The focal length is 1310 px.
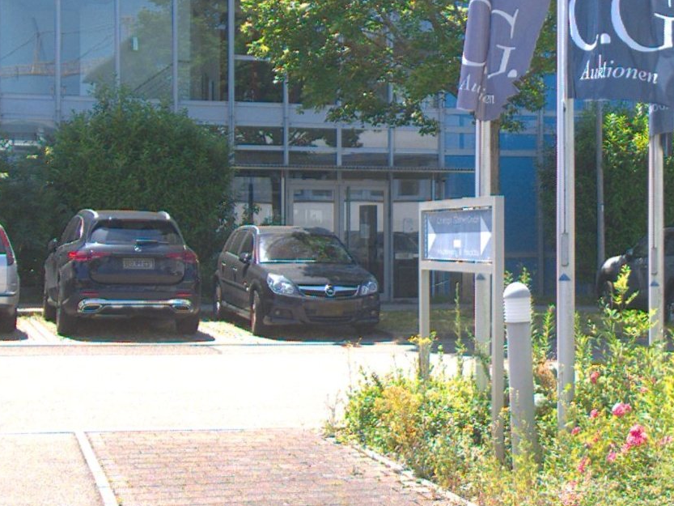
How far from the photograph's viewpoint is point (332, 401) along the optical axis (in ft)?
40.2

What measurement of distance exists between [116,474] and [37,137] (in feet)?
65.1

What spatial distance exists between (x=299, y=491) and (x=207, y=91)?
26044mm

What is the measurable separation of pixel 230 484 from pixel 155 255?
9909mm

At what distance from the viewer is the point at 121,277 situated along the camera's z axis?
17.4 metres

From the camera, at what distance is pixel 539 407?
777 cm

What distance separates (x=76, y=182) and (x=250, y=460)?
15580mm

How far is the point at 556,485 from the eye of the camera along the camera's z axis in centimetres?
686

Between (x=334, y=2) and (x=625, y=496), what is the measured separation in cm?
1534

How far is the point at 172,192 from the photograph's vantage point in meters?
23.7

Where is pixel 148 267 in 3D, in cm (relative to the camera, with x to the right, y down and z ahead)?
(-247, 18, 1741)

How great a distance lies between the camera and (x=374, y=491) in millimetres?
7791

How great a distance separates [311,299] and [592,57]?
10036 millimetres

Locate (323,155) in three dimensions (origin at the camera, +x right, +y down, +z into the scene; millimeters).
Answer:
(-351, -2380, 33332)

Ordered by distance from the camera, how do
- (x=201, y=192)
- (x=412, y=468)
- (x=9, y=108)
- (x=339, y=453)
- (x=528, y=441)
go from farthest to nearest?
(x=9, y=108)
(x=201, y=192)
(x=339, y=453)
(x=412, y=468)
(x=528, y=441)

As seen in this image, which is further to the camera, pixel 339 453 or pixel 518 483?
pixel 339 453

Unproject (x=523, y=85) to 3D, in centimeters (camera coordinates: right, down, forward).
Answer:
(132, -113, 919)

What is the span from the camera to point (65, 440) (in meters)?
9.53

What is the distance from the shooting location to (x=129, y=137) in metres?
23.6

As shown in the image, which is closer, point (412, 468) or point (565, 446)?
point (565, 446)

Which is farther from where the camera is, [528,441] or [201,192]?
[201,192]

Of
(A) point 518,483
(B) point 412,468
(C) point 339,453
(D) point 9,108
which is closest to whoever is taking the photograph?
(A) point 518,483

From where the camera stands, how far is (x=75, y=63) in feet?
101
